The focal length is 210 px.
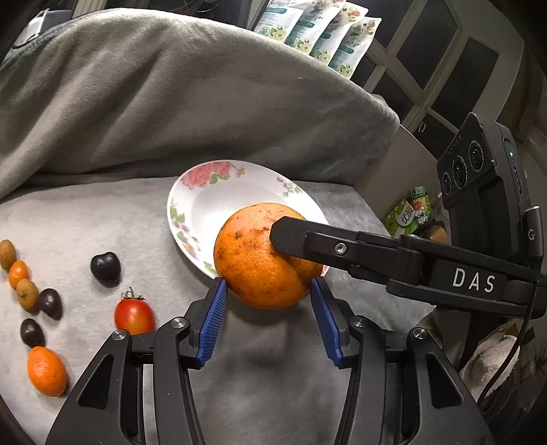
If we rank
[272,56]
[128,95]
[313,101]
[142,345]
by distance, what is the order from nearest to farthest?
1. [142,345]
2. [128,95]
3. [272,56]
4. [313,101]

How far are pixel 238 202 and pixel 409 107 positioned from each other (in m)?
1.932

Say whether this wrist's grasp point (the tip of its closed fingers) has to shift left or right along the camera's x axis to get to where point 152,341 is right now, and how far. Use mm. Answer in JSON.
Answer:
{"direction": "left", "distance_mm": 46}

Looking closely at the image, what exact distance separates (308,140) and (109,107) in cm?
27.1

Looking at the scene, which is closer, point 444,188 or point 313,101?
point 444,188

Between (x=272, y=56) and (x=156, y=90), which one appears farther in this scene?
(x=272, y=56)

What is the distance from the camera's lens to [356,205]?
37.9cm

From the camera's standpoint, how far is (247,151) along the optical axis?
0.275m

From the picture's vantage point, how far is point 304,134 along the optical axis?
0.286 m

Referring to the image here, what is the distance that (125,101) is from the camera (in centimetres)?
14.4

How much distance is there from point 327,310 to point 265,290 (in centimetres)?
3.7

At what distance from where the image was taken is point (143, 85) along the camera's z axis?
0.461 feet

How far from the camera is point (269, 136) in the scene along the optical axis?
268 mm

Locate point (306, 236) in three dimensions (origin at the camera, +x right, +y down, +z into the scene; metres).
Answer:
(0.016, 0.004, 0.091)

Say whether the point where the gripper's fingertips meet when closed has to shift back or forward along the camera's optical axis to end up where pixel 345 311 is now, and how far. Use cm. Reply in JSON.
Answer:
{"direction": "back", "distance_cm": 4.5}

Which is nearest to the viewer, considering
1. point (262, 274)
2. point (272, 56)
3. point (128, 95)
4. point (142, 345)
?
point (142, 345)

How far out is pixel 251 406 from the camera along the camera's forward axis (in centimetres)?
11.4

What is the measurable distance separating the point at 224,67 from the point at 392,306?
13.76 inches

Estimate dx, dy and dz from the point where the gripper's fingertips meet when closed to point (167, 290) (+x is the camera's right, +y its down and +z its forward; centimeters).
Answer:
(-8.5, 1.8, 2.4)

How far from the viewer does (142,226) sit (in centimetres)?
18.1

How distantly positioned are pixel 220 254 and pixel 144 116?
0.543 ft

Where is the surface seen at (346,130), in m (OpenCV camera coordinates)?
(0.128, -0.161, 0.304)

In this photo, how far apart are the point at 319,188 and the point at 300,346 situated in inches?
10.69

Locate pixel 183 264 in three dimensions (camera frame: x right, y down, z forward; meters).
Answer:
(-0.078, 0.034, 0.177)

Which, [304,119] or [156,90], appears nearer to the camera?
[156,90]

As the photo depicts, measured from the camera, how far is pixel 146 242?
0.173 metres

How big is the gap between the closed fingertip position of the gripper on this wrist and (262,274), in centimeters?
2.4
